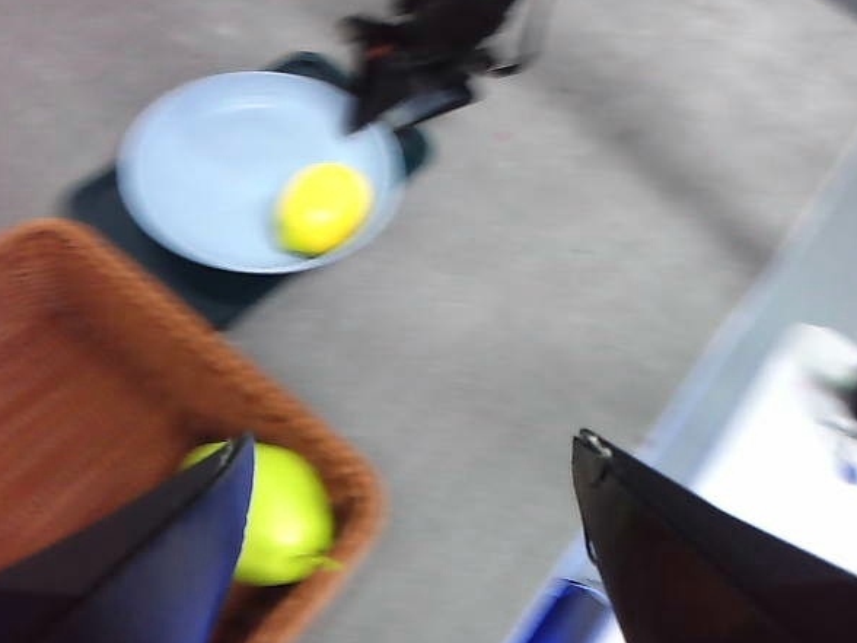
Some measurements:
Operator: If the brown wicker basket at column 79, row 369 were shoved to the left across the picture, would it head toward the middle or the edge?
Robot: the edge
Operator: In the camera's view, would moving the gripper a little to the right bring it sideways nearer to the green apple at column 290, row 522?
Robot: no
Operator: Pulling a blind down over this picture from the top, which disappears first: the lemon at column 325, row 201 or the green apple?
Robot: the lemon
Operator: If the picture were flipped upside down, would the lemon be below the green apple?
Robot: yes
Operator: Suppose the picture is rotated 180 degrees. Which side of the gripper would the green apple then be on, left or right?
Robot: right
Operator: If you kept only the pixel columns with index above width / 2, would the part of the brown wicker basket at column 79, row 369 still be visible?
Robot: no
